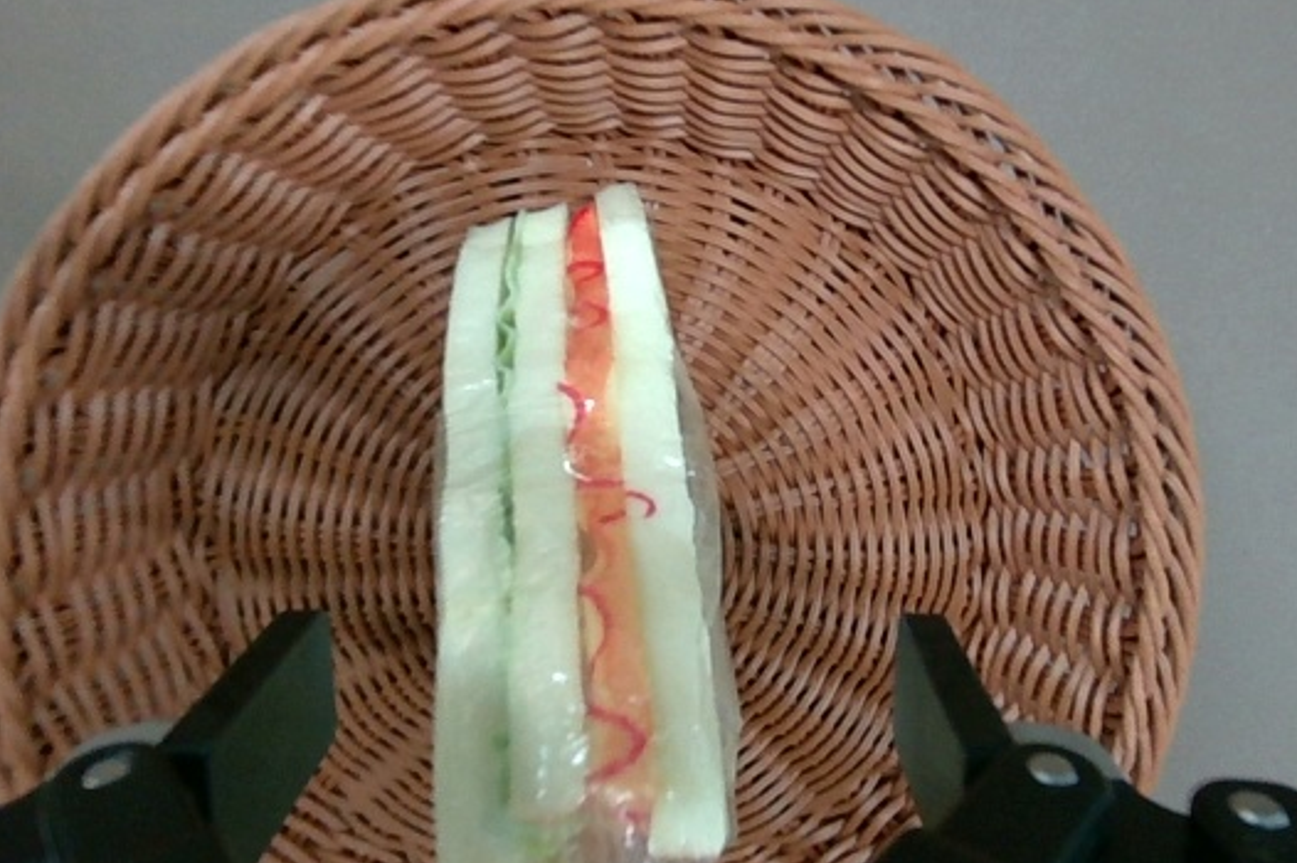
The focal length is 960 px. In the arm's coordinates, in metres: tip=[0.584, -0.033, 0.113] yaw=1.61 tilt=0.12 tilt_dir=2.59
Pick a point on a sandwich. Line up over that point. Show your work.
Sandwich: pixel (575, 533)
Where the gripper would land: (621, 629)
Error right in the image ≈ -0.008 m
Error up in the image ≈ 0.013 m
Image right, in the arm's axes = (cos(yaw), sin(yaw)) = (cos(1.61), sin(1.61)) = (-0.039, 0.999)
Image up, in the arm's axes = (-sin(yaw), cos(yaw)) = (-0.999, -0.039)
Move = error right · image right + error up · image up = -0.008 · (-0.039, 0.999) + 0.013 · (-0.999, -0.039) = (-0.013, -0.008) m
Target = tip + move = (0.584, -0.033) + (-0.013, -0.008) = (0.571, -0.041) m
Length of the move = √((-0.013)² + (-0.008)²) = 0.015 m
Lined up before the move (within 0.02 m)? 0.015 < 0.02, so yes
